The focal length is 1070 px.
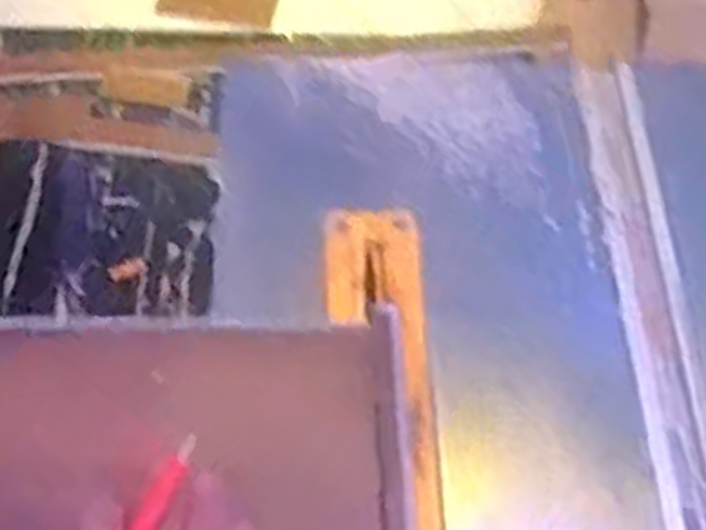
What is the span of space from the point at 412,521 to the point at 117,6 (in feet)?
2.168

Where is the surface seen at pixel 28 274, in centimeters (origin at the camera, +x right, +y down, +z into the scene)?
(-26.1, 0.8, 84.5)

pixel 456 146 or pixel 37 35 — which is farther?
pixel 37 35

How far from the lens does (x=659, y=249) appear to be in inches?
22.81

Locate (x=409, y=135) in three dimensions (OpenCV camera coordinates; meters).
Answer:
(0.030, -0.071, 0.588)

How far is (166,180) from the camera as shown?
2.938 ft

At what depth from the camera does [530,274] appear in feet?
1.851

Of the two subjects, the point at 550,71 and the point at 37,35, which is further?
the point at 37,35

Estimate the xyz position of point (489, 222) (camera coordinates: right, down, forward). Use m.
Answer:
(0.071, -0.023, 0.574)

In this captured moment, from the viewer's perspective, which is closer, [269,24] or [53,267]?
[53,267]

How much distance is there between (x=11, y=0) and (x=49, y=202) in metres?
0.232

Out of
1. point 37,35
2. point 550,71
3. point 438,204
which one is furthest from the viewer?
point 37,35

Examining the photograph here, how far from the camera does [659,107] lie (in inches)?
35.62

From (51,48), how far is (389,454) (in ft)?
1.996

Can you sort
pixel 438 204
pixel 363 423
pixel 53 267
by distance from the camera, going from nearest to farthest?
1. pixel 363 423
2. pixel 438 204
3. pixel 53 267

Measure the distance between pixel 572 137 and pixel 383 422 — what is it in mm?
202

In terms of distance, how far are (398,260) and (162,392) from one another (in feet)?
0.458

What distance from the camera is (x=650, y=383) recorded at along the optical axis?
0.538 meters

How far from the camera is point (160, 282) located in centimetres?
84.8

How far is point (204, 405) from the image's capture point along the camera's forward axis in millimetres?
518

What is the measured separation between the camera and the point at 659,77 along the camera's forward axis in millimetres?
915

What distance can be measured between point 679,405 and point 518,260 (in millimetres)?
104

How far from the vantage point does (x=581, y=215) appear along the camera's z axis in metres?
0.582
